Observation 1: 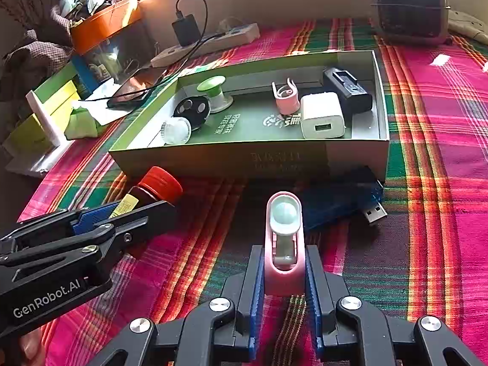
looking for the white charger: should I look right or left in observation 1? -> right
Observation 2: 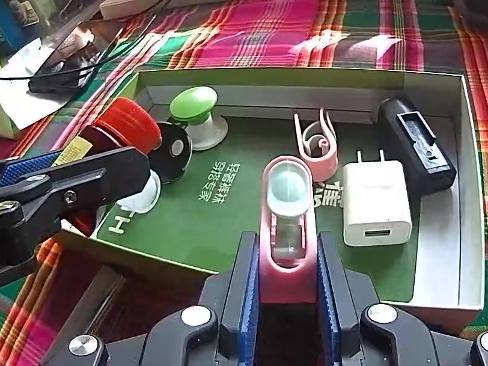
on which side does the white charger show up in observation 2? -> right
